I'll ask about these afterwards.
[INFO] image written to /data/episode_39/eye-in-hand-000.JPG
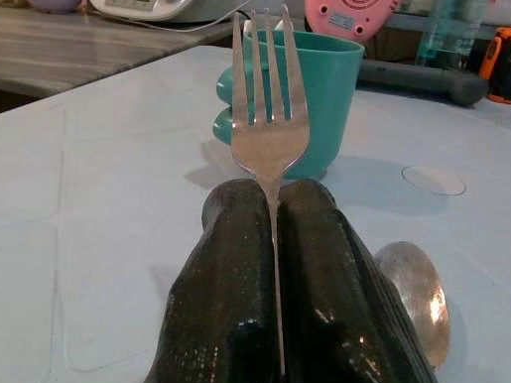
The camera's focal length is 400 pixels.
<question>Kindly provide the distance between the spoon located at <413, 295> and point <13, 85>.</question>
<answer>46.8 centimeters</answer>
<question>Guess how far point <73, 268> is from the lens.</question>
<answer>18.9 centimeters</answer>
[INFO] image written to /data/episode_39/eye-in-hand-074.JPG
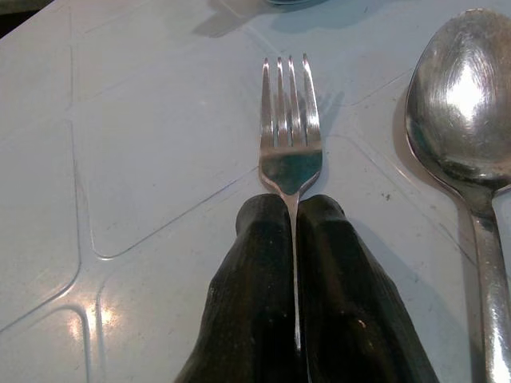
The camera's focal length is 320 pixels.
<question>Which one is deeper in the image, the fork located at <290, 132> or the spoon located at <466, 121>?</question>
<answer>the fork</answer>
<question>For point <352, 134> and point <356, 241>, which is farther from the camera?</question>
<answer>point <352, 134></answer>
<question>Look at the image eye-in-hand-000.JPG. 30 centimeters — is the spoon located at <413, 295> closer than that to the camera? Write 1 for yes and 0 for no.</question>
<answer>1</answer>
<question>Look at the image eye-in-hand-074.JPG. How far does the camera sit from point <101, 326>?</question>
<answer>9.6 centimeters</answer>
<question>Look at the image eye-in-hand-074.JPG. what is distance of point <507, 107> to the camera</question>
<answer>9.5 centimeters</answer>
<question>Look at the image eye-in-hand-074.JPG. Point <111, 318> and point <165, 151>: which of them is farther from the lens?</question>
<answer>point <165, 151></answer>
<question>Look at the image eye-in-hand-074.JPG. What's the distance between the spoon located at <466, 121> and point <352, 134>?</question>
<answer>3.5 centimeters</answer>
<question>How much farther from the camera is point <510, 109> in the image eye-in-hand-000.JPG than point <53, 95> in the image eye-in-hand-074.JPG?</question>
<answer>31.0 centimeters</answer>
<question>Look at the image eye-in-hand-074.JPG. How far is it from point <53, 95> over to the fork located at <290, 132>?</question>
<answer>14.0 centimeters</answer>
